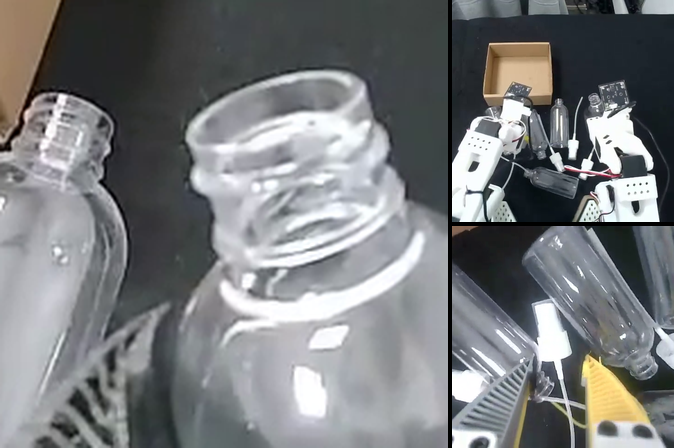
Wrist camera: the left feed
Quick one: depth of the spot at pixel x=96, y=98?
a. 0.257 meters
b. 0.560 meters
a

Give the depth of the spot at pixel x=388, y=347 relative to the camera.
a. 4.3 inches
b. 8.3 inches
a

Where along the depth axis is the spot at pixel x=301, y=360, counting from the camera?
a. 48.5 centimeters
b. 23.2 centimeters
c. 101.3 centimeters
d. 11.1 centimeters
d

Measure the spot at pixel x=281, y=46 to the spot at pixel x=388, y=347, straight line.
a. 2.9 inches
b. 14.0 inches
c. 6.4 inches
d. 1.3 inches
c

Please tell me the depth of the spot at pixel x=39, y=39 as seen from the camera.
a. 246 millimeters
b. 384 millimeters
a

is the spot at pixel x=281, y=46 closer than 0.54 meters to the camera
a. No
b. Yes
b

